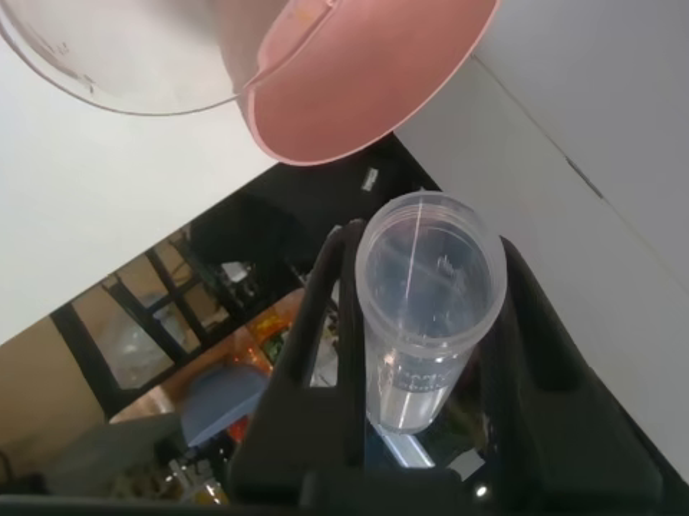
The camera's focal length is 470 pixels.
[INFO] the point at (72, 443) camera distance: 102 inches.
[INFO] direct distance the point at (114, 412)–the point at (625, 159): 31 inches.
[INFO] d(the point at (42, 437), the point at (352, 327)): 117 inches.
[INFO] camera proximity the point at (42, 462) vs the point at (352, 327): The point at (352, 327).
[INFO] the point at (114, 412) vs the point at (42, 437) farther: The point at (42, 437).
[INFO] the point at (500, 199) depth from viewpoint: 22 inches.
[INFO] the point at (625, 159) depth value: 13 inches.
